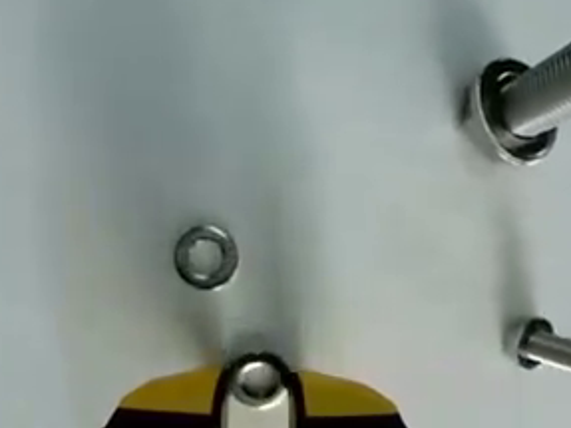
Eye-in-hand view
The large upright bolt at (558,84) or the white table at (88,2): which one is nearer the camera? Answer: large upright bolt
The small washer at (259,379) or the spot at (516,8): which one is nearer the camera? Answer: small washer at (259,379)
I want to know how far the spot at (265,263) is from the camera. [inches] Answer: 5.0
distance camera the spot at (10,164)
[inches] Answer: 4.7
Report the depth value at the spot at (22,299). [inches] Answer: 4.7
